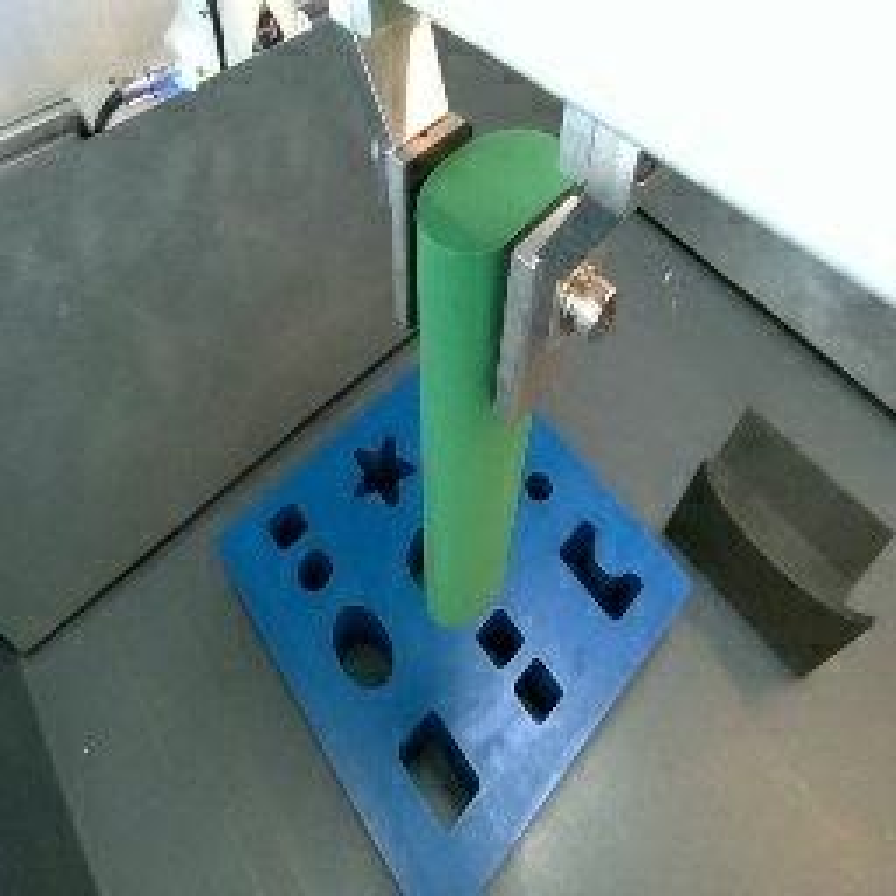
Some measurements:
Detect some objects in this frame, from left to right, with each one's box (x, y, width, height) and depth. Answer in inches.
- blue board with holes: [220, 378, 470, 518]; 13.3 in
- dark gray curved block: [665, 413, 227, 263]; 16.9 in

